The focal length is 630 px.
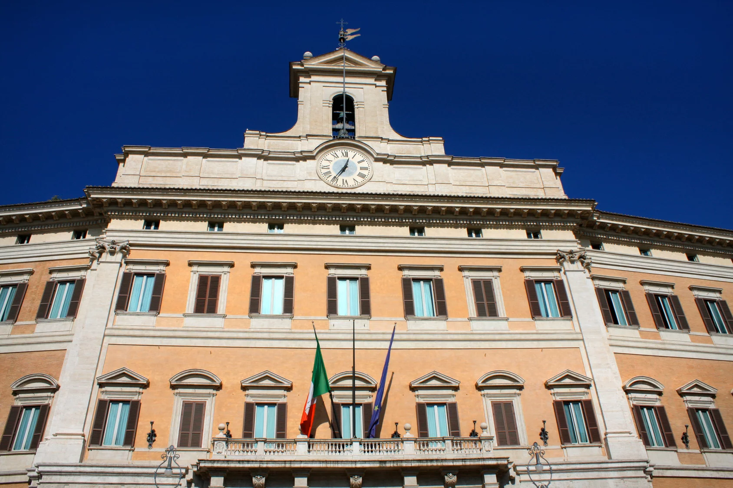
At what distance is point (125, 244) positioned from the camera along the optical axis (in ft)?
75.8

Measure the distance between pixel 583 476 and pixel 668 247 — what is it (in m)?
11.6

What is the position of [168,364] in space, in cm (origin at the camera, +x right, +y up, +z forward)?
(-655, -397, 2084)

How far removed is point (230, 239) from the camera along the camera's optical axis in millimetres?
23609

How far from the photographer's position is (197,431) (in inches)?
778

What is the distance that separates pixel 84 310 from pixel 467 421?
44.9 feet

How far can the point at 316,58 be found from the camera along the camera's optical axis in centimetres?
2906

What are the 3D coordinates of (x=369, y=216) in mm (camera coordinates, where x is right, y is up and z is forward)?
(127, 1082, 24562)

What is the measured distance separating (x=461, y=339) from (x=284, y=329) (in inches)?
245

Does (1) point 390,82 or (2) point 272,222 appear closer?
(2) point 272,222

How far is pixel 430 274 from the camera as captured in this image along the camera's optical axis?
77.6 ft

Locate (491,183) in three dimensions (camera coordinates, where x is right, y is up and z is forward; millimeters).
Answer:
(5155, 2492, 26047)

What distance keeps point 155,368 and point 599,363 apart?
15.2m

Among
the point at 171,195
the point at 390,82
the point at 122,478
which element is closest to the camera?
the point at 122,478

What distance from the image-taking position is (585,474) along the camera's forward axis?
19.9 meters

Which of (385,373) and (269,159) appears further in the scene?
(269,159)

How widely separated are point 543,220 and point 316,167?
9372 mm

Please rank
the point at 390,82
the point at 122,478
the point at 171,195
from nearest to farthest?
the point at 122,478
the point at 171,195
the point at 390,82

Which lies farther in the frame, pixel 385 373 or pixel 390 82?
pixel 390 82

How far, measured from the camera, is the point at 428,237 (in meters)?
24.4

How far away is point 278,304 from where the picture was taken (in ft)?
73.9

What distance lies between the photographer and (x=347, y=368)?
70.0 ft

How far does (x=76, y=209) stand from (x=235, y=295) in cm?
725
